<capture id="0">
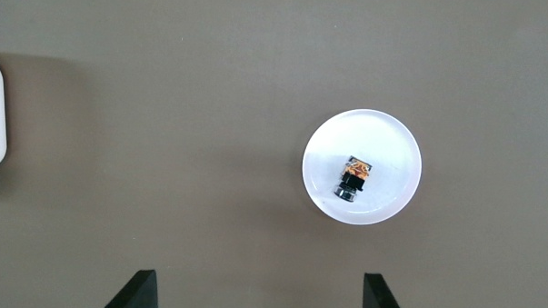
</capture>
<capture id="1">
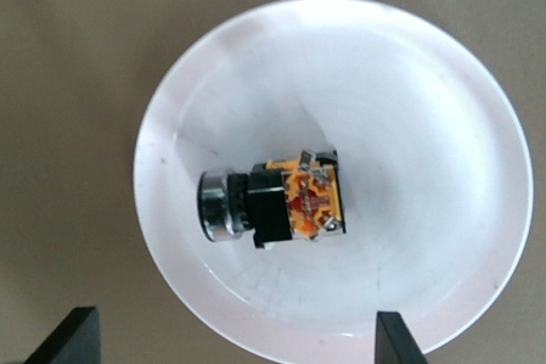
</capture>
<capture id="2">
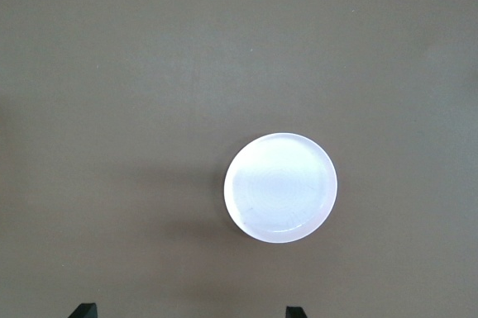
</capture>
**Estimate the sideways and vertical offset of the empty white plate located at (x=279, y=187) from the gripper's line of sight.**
right: 122 millimeters, then up: 32 millimeters

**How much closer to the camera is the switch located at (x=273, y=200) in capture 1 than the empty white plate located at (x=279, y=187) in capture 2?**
325 millimeters

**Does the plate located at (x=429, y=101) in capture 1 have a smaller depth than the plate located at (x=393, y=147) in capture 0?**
yes

